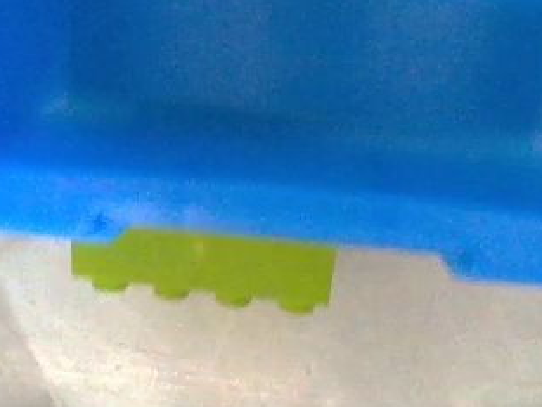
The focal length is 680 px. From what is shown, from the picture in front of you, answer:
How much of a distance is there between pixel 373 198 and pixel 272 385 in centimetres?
9.7

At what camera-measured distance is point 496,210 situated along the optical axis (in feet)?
0.427

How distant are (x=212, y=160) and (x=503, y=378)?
115mm

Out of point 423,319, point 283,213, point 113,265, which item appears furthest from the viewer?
point 423,319

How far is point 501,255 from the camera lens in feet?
0.431

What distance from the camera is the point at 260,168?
143mm

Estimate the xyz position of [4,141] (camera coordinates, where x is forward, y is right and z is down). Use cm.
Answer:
(14.6, -5.7, -1.3)

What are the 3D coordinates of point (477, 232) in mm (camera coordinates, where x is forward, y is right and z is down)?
(131, 39, 6)

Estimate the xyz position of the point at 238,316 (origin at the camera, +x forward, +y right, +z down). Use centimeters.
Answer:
(20.1, -1.0, 3.3)

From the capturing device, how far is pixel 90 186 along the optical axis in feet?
0.435

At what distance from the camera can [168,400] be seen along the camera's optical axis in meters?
0.211

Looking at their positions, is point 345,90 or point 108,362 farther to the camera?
point 108,362

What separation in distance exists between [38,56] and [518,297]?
143 mm

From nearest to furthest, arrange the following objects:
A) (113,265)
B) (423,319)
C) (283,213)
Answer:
1. (283,213)
2. (113,265)
3. (423,319)

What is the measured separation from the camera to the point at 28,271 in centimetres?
20.2

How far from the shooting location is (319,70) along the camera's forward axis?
175 millimetres

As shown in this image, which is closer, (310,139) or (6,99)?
(6,99)

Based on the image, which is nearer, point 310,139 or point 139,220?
point 139,220

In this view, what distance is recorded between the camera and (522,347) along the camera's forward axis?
0.647ft

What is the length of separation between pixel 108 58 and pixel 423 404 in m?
0.135

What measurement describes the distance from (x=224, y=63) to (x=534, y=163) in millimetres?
82

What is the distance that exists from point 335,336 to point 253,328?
0.024 meters

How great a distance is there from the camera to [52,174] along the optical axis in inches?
5.21
